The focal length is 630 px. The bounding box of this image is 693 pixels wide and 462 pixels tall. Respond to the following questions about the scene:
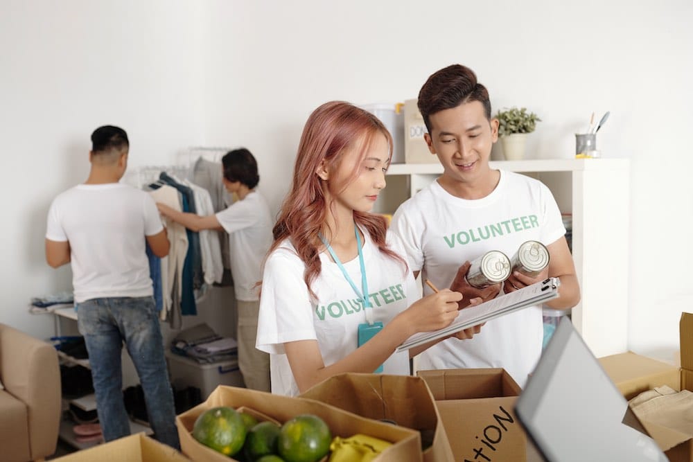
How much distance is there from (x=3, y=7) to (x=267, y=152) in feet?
5.82

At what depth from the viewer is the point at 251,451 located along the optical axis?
819mm

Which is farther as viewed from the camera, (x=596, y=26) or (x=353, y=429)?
(x=596, y=26)

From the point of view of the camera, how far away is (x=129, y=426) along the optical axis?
335 centimetres

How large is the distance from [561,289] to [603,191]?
0.94 m

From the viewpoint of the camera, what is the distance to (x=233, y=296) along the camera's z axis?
15.1ft

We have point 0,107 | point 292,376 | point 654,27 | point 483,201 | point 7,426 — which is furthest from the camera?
point 0,107

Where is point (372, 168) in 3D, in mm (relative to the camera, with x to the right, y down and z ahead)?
(61, -145, 1464)

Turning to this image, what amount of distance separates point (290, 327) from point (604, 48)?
6.40 feet

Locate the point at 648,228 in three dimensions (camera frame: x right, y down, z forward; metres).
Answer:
(1.20, -0.01, 2.50)

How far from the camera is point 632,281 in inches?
101

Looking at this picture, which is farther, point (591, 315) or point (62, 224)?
point (62, 224)

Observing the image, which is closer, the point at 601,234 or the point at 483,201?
the point at 483,201

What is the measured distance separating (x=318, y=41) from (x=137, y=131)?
4.79ft

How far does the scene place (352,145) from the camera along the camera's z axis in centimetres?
143

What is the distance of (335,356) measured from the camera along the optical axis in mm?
1440

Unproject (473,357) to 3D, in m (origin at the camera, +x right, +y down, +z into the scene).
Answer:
(0.35, 0.34, 1.71)

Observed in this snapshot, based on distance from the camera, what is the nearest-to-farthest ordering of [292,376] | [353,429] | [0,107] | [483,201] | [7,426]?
[353,429]
[292,376]
[483,201]
[7,426]
[0,107]

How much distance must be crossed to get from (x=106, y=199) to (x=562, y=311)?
221 cm

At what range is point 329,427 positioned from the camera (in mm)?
845

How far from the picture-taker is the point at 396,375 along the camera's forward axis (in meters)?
0.92

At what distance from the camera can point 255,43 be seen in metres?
4.30

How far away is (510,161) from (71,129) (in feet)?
9.26
